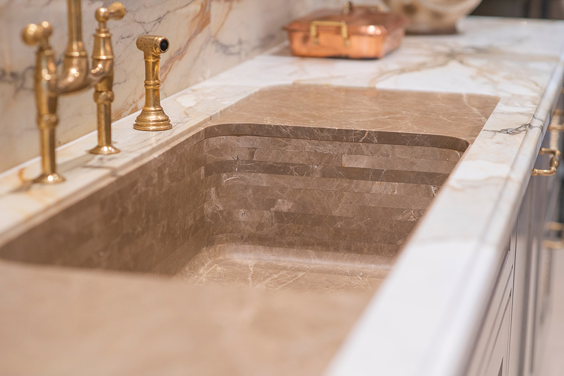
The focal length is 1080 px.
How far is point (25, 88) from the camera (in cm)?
154.2
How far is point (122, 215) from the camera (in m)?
1.53
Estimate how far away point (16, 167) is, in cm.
153.0
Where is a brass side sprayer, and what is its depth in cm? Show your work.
Position in the image: (152, 84)
Opposite edges: (152, 35), (152, 130)
Size in pixels = 130 - 35 = 95 px
Real size ~ 15.0 cm
Depth = focal length * real size / size in pixels = 1080 * 15.0 / 95 = 170.5 cm
